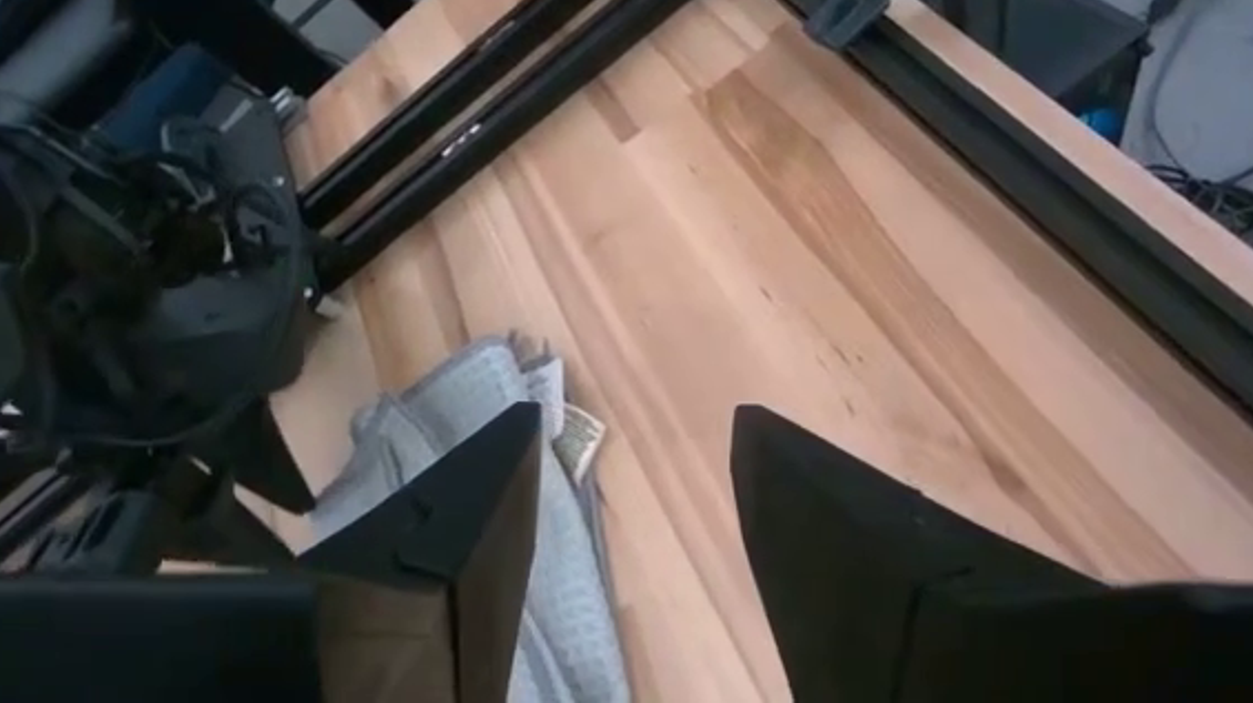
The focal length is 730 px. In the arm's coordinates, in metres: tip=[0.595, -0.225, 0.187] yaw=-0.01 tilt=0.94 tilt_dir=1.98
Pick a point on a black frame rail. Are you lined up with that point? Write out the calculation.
Black frame rail: pixel (1196, 313)
Where the gripper would land if lowered straight down: (869, 574)
Gap right in the image ≈ 0.114 m
Gap up in the image ≈ 0.070 m
Image right, in the arm's axes = (cos(yaw), sin(yaw)) = (cos(-0.01), sin(-0.01)) = (1.000, -0.010)
Image up, in the arm's axes = (-sin(yaw), cos(yaw)) = (0.010, 1.000)
Move = gap right * image right + gap up * image up = 0.114 * (1.000, -0.010) + 0.070 * (0.010, 1.000) = (0.115, 0.069) m
Target = tip + move = (0.595, -0.225) + (0.115, 0.069) = (0.710, -0.156) m
Distance to move = sqrt(0.115^2 + 0.069^2) = 0.134 m
Lined up (within 0.02 m)? 0.134 >= 0.02, so no
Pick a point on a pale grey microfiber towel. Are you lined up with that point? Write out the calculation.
Pale grey microfiber towel: pixel (406, 429)
Where the gripper would land if lowered straight down: (869, 574)
Gap right in the image ≈ -0.194 m
Gap up in the image ≈ 0.072 m
Image right, in the arm's axes = (cos(yaw), sin(yaw)) = (cos(-0.01), sin(-0.01)) = (1.000, -0.010)
Image up, in the arm's axes = (-sin(yaw), cos(yaw)) = (0.010, 1.000)
Move = gap right * image right + gap up * image up = -0.194 * (1.000, -0.010) + 0.072 * (0.010, 1.000) = (-0.193, 0.074) m
Target = tip + move = (0.595, -0.225) + (-0.193, 0.074) = (0.402, -0.151) m
Distance to move = sqrt((-0.193)^2 + 0.074^2) = 0.207 m
Lined up (within 0.02 m)? 0.207 >= 0.02, so no
